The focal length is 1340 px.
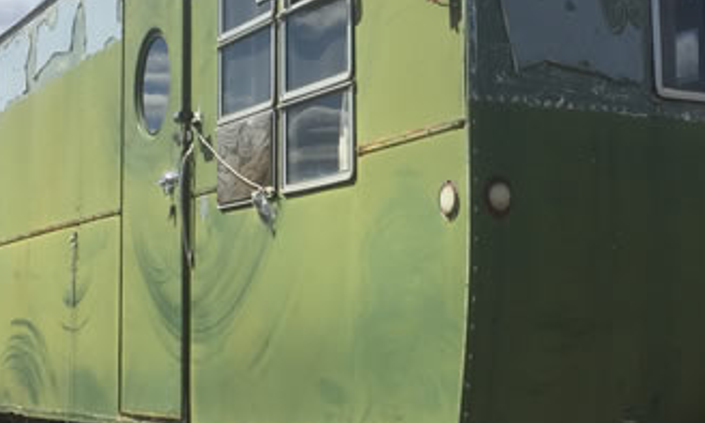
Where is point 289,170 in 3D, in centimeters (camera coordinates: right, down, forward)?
(-25, -17, 542)

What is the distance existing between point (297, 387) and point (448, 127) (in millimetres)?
1385

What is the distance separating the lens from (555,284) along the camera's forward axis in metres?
4.45

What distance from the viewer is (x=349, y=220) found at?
497cm

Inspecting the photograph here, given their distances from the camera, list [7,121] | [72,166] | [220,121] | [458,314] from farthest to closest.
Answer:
[7,121], [72,166], [220,121], [458,314]

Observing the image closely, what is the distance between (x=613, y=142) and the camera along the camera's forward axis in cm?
461

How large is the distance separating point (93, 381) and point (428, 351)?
3.31 metres

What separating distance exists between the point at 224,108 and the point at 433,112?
169 cm

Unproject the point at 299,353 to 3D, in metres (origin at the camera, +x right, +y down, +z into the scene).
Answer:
(-0.20, 0.55, 5.28)

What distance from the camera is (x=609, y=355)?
458 centimetres

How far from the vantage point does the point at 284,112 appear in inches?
214

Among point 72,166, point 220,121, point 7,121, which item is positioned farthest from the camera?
point 7,121

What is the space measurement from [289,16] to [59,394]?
10.9 ft

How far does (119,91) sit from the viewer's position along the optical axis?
23.7ft

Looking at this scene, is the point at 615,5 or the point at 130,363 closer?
the point at 615,5

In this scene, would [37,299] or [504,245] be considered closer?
[504,245]

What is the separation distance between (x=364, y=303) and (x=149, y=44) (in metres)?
2.63

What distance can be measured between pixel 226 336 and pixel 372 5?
1734 mm

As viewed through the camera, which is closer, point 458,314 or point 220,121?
point 458,314

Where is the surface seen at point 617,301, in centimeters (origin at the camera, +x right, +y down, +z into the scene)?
(91, 31, 459)

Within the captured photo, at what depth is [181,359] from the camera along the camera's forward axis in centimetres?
624

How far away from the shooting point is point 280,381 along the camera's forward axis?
5.39m

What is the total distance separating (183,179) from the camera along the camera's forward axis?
6.33m
